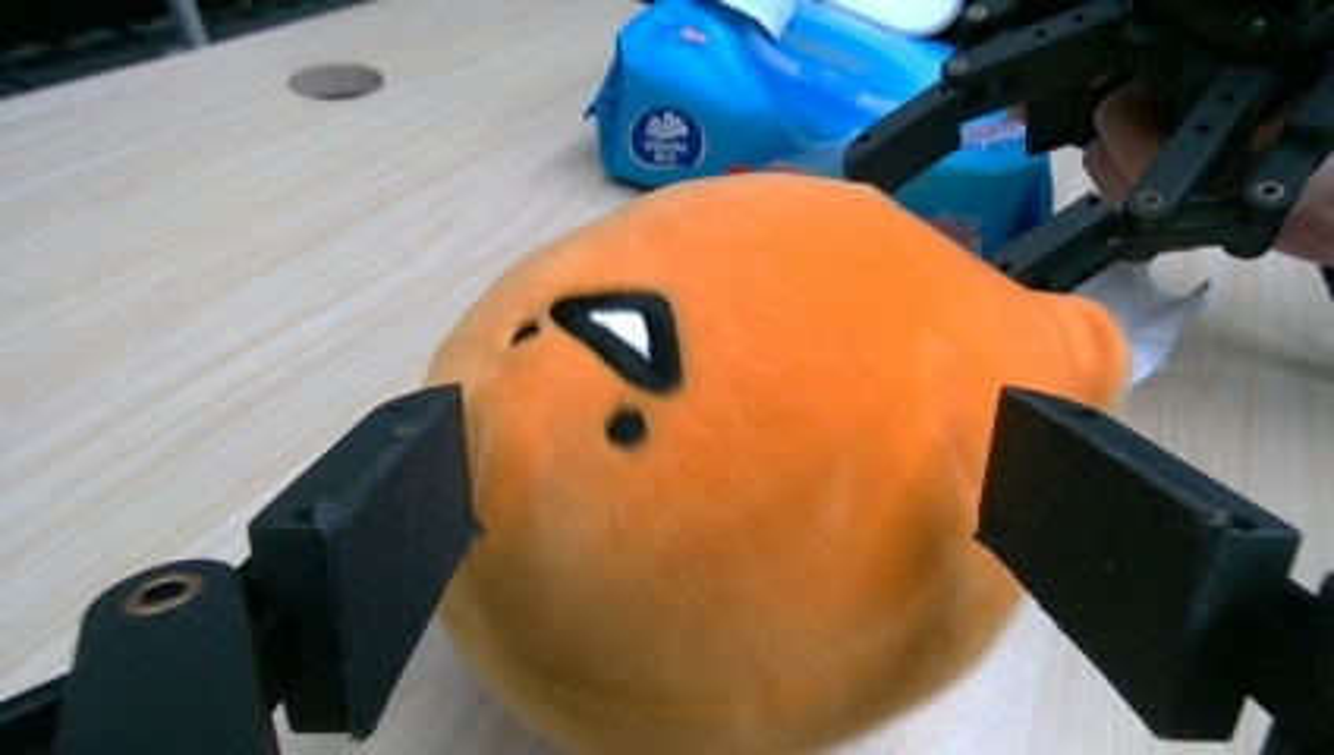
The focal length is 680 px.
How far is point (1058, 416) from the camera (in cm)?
8.5
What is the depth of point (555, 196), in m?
0.318
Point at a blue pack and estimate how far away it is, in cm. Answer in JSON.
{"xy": [725, 99], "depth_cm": 28.4}
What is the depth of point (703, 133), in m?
0.292
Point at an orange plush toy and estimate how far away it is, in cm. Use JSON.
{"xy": [734, 366], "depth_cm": 12.0}
